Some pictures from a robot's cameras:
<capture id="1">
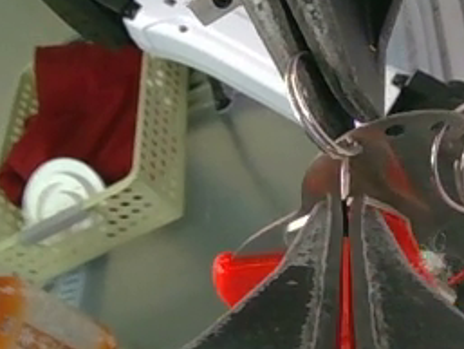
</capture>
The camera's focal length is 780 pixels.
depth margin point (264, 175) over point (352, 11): 0.60 m
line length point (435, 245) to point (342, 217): 0.03 m
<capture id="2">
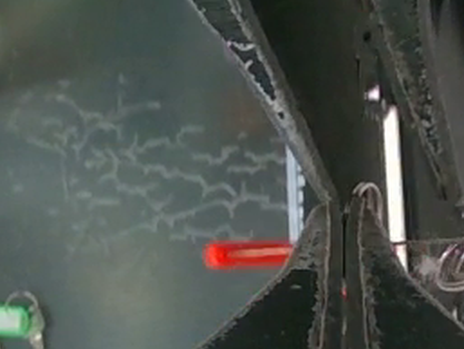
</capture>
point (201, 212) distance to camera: 0.56 m
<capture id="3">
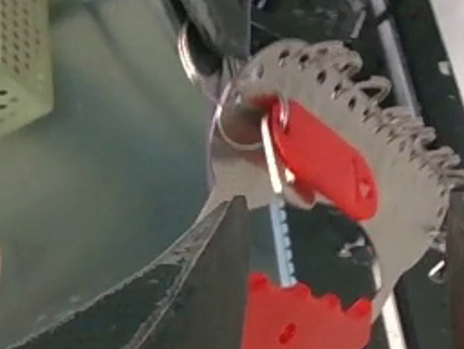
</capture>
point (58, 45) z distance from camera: 0.82 m
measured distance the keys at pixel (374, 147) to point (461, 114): 0.37 m
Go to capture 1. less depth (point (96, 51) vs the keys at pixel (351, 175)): the keys at pixel (351, 175)
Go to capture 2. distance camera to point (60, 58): 0.64 m
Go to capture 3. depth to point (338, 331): 0.24 m
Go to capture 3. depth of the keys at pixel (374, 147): 0.22 m
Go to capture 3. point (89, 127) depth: 0.75 m
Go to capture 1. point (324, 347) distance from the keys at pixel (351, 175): 0.07 m
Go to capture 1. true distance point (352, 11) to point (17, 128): 0.82 m
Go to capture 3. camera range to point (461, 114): 0.56 m
